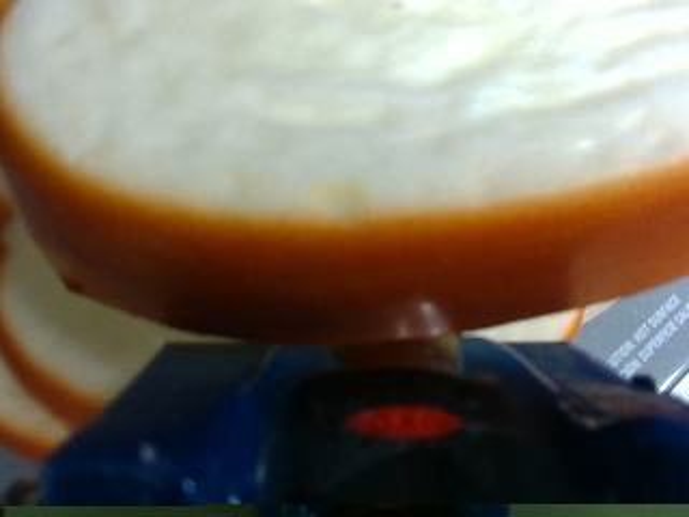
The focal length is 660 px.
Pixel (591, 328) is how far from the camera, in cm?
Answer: Approximately 17 centimeters.
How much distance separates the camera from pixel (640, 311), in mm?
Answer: 179 millimeters or so.
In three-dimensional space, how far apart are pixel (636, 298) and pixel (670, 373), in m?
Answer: Approximately 0.02 meters.
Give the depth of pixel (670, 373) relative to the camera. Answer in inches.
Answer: I'd say 7 inches.
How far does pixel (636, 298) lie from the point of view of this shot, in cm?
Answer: Pixel (636, 298) sits about 18 centimeters away.
